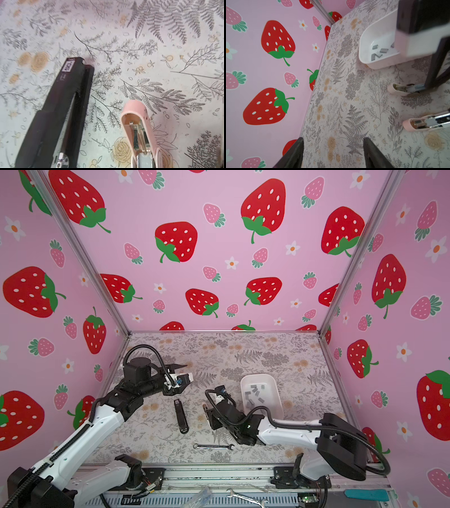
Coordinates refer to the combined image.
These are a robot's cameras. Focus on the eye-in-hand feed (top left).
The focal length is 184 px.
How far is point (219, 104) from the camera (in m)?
0.199
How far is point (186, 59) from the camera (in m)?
0.233
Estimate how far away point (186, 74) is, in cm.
22.5
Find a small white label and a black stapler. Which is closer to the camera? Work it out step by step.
Small white label: at (69, 66), depth ≈ 24.3 cm
Black stapler: at (57, 124), depth ≈ 20.7 cm
Comparison: 20.7 < 24.3
Closer to the camera: black stapler
